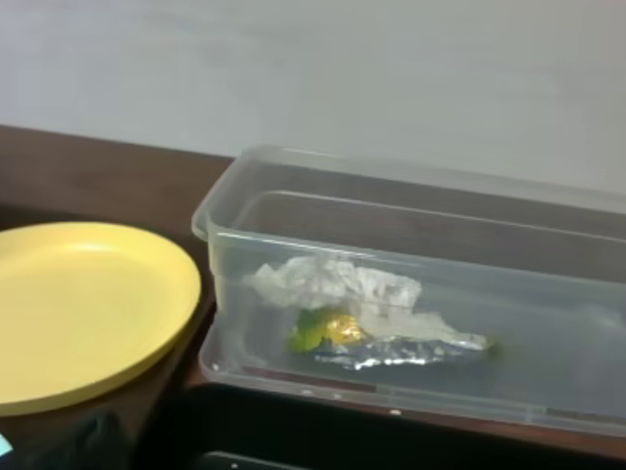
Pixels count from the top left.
The camera is separated from the surface at (272, 35) by 56.4 centimeters.
The distance between the camera and the surface at (177, 155) comes out to 63.4 centimeters.
Comparing the surface at (0, 162) with the surface at (238, 267), the object at greater depth is the surface at (0, 162).
From where the picture was taken, the surface at (29, 64) is about 63.2 centimeters away.
A string stretched from the surface at (29, 64) to the surface at (581, 132) would measure 59.9 centimeters.
The range from the camera to the surface at (581, 132) is 54.2 centimeters.
The photo places the surface at (551, 380) at a depth of 32.9 centimeters.
